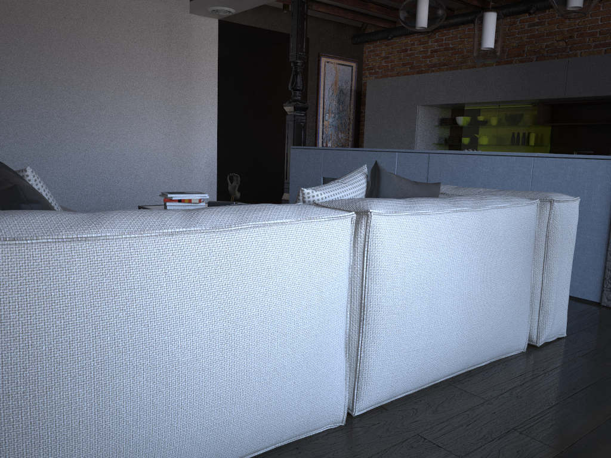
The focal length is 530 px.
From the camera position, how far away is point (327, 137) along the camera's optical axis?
8.11 metres

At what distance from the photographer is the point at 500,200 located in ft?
6.81

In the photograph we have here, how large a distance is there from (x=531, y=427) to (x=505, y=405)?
14 cm

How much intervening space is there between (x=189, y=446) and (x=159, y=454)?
0.08m

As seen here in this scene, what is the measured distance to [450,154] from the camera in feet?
12.2

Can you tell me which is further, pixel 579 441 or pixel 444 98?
pixel 444 98

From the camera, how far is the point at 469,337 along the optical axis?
1896 millimetres

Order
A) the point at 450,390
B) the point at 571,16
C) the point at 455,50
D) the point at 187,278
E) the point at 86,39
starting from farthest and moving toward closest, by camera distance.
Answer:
1. the point at 455,50
2. the point at 86,39
3. the point at 571,16
4. the point at 450,390
5. the point at 187,278

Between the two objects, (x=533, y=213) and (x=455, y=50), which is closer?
(x=533, y=213)

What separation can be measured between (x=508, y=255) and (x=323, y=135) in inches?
247

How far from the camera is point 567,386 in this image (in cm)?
193

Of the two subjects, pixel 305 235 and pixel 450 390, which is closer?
pixel 305 235

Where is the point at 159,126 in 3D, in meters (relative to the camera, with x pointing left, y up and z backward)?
(1.79, 1.30, -6.48)

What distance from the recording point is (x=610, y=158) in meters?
2.91

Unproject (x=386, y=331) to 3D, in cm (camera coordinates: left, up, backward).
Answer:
(-25, -31, -164)

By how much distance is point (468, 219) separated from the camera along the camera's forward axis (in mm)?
1870

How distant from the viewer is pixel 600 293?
9.84 ft

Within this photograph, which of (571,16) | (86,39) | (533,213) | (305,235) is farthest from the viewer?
(86,39)

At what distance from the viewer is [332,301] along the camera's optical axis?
4.84 ft

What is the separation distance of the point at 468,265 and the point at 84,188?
5239 millimetres

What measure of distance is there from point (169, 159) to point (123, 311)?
19.0 feet

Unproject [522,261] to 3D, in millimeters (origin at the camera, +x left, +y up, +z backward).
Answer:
(-860, -115, -2098)

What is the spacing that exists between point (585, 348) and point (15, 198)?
228cm
